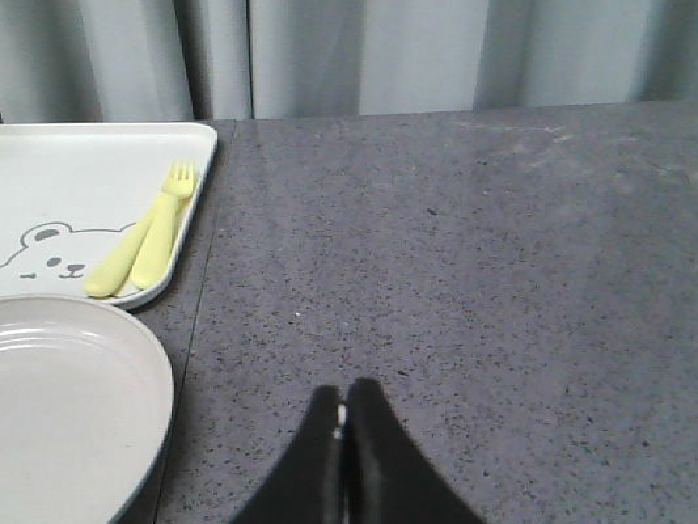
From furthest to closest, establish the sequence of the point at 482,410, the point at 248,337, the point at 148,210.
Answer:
the point at 148,210, the point at 248,337, the point at 482,410

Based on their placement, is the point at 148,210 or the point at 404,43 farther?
the point at 404,43

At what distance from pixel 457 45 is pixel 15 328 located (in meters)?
0.472

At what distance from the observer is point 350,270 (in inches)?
17.60

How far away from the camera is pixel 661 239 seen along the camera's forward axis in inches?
18.66

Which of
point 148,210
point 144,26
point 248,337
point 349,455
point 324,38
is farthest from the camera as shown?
point 324,38

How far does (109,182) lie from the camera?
544 millimetres

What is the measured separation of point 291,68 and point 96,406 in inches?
16.07

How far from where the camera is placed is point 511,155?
1.917 feet

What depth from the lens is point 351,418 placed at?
9.8cm

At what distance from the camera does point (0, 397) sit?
1.164 ft

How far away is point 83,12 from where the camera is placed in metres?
0.611

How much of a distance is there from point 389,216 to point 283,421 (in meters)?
0.212

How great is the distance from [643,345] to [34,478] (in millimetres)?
337

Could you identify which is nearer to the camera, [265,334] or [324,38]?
[265,334]

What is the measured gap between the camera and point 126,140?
23.96 inches

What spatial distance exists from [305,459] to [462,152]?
20.92 inches

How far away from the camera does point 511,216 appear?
50.1cm

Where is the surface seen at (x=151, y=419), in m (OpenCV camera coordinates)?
(-0.100, 0.079, 0.326)

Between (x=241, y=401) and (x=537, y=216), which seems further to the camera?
(x=537, y=216)

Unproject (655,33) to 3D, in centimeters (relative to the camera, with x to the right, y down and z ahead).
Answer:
(30.8, -23.0, 65.5)

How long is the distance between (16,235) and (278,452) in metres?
0.288

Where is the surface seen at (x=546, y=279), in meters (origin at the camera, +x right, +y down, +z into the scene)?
(0.133, 0.012, 0.437)
